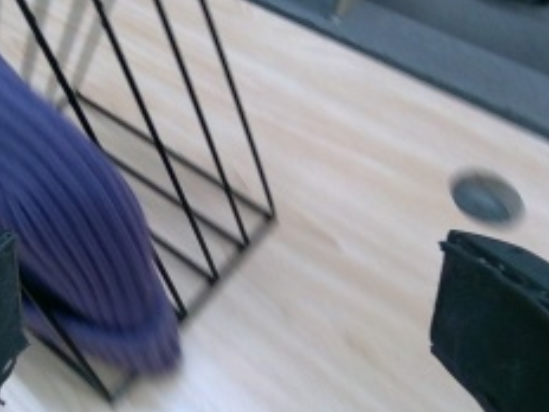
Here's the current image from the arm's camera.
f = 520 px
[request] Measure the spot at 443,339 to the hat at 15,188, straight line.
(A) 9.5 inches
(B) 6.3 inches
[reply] (B) 6.3 inches
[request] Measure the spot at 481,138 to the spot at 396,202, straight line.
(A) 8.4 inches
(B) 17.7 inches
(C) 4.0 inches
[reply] (C) 4.0 inches
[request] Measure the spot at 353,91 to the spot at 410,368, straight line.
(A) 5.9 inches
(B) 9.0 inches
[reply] (B) 9.0 inches
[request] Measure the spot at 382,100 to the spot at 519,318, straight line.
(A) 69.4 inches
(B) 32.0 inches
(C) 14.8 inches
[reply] (C) 14.8 inches
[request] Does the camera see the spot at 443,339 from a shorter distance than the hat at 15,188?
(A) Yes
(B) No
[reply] (A) Yes
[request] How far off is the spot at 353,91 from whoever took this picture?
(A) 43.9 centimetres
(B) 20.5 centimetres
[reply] (A) 43.9 centimetres
